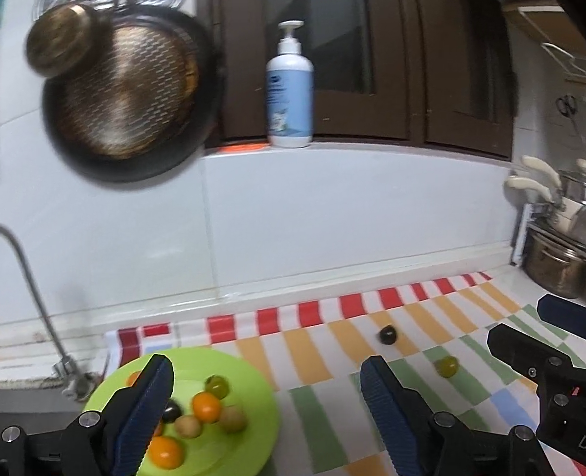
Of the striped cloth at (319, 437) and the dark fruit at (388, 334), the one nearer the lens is the striped cloth.
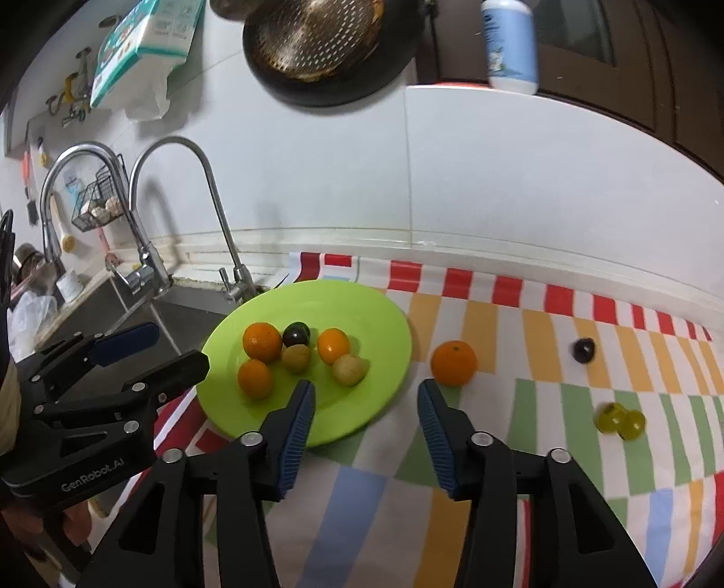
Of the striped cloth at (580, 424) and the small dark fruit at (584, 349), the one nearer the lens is the striped cloth.
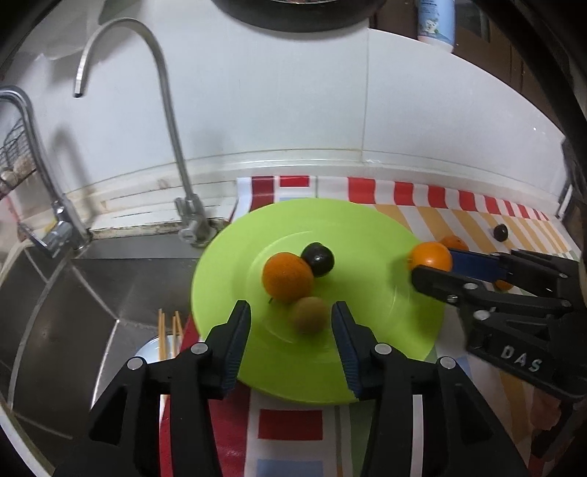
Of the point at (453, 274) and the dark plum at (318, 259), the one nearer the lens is the point at (453, 274).
